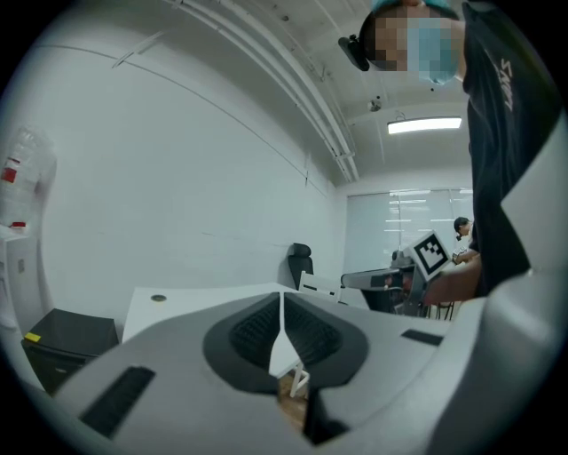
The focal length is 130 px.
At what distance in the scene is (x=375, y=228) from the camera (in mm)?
2336

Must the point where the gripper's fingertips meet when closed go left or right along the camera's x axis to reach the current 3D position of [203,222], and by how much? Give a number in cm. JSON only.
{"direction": "left", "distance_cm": 56.6}

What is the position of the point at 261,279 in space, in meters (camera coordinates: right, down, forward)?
(-0.212, 0.515, 1.264)

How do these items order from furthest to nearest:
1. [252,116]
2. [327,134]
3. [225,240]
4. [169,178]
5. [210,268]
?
[327,134]
[252,116]
[225,240]
[210,268]
[169,178]

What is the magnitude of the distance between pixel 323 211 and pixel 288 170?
113.0 centimetres

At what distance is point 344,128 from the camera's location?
6.636ft

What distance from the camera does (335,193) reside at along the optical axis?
2990 millimetres

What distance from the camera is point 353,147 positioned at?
2.300 meters

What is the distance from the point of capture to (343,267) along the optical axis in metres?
2.567

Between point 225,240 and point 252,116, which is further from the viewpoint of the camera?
point 252,116

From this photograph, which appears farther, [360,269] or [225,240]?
[360,269]

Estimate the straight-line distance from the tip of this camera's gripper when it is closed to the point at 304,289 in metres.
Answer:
1.118

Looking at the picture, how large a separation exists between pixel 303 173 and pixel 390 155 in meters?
2.289

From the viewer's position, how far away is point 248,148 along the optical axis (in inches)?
45.53

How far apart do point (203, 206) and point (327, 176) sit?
2615mm

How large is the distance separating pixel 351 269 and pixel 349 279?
2701mm

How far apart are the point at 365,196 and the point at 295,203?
1848mm

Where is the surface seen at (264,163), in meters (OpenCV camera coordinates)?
(-0.188, -0.669, 1.322)

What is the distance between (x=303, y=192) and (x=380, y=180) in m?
1.922

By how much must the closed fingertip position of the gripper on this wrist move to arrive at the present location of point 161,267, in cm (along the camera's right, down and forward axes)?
(-74.8, 18.7, 51.9)

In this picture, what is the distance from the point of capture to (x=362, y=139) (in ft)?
8.285

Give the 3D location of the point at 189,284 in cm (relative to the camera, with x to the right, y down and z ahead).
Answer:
(-63.2, 38.9, 75.8)

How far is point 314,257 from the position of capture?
6.967 ft

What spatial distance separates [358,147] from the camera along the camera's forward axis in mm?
2813

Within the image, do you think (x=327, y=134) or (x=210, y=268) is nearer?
(x=210, y=268)

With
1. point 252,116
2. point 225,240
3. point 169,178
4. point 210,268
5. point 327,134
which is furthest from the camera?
point 327,134

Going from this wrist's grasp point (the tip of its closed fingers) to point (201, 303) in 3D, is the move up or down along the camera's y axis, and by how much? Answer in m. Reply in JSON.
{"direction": "down", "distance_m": 0.271}
